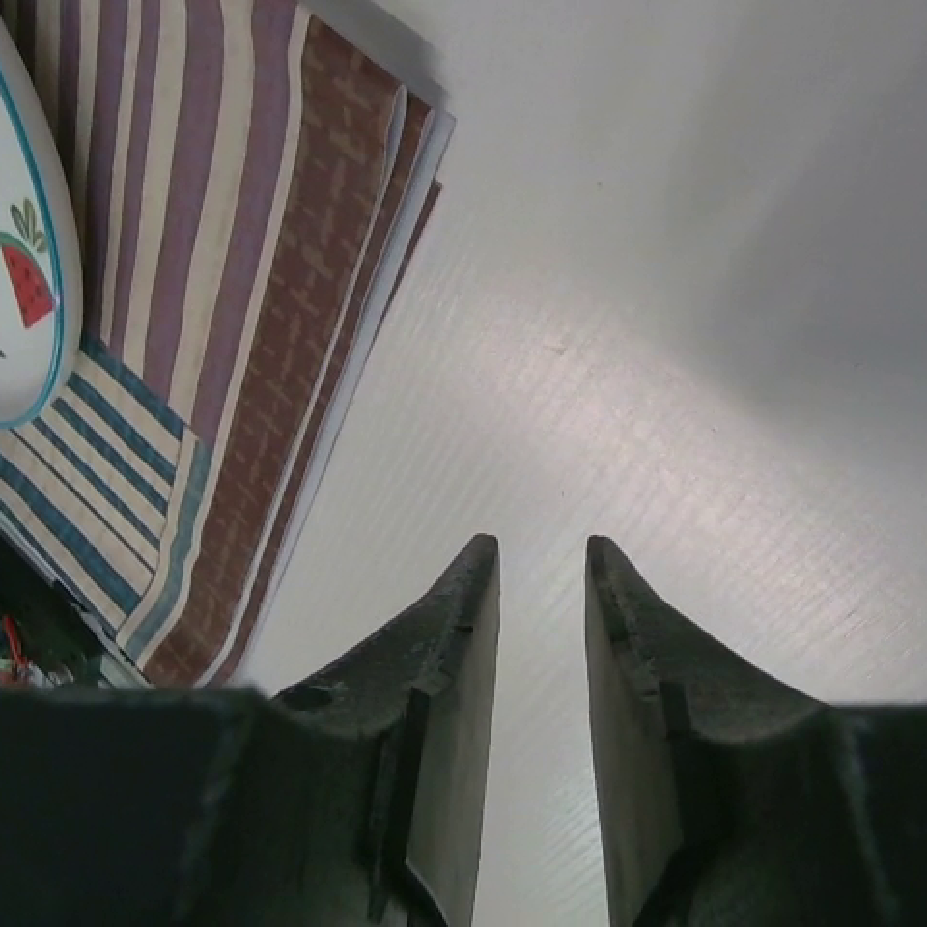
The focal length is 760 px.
Q: How far is the plate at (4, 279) from my fingertips? A rough figure will do. Reply in plain English.
A: About 0.26 m straight-line.
